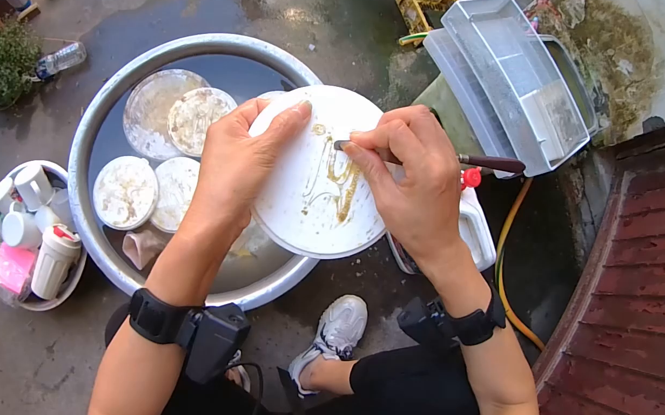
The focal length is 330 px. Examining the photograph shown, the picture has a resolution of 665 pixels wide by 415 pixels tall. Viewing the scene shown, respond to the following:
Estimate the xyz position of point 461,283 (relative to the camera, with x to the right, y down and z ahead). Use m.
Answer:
(0.110, 0.063, 0.262)

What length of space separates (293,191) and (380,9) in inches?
38.40

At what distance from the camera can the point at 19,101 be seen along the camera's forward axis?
0.599m

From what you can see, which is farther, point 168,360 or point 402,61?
point 402,61

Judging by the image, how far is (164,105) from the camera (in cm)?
58.9

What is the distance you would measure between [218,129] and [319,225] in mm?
113

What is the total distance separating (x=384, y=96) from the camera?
817 millimetres

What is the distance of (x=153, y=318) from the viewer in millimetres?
208

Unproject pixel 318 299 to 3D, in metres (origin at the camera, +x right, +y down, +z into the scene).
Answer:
(-0.029, 0.204, 0.720)

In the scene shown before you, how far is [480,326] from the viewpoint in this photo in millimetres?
262

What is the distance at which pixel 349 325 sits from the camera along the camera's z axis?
0.672m

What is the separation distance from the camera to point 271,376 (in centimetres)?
68.6

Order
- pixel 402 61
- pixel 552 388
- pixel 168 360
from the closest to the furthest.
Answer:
pixel 168 360 < pixel 552 388 < pixel 402 61

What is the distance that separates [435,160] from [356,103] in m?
0.090

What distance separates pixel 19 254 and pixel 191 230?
62.9 cm

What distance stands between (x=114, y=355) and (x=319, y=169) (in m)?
0.230

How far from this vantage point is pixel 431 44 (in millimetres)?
508

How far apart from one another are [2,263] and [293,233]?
67.5 cm

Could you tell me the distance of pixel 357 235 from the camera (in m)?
0.284

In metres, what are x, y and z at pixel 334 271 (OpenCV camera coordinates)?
(0.006, 0.143, 0.734)

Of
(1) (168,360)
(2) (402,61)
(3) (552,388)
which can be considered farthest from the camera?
(2) (402,61)

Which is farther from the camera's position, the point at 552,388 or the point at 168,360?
the point at 552,388
